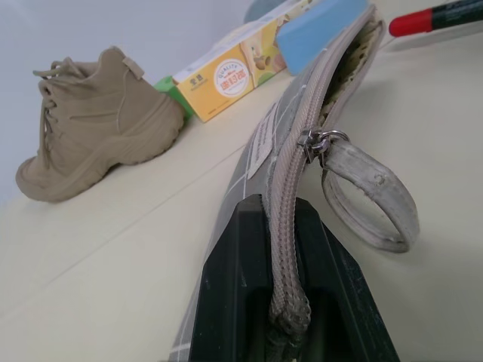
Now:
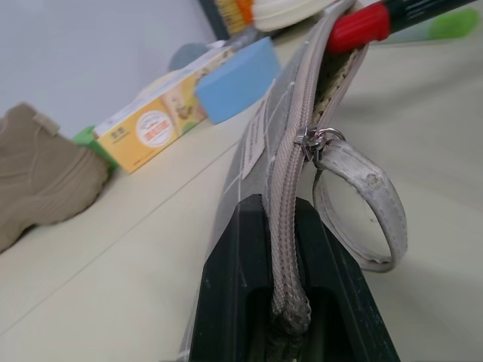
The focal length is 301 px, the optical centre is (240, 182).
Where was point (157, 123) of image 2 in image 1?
[234, 72]
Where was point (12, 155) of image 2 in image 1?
[104, 96]
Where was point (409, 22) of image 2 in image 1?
moved
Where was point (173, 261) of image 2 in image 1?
hidden
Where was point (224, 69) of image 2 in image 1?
[308, 15]
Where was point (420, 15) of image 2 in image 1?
moved
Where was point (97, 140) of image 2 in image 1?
[177, 86]
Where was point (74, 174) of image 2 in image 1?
[155, 118]
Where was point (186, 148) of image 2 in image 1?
[261, 98]
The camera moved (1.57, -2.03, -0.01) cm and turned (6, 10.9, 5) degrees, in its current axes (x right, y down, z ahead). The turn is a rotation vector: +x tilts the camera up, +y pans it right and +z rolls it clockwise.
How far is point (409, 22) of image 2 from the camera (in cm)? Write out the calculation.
Match in image 1: it moved, so can't triangulate
Depth by eye ≈ 12.6 cm
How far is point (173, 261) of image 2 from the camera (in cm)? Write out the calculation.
Match in image 1: hidden, so can't triangulate
Depth by eye ≈ 21.2 cm
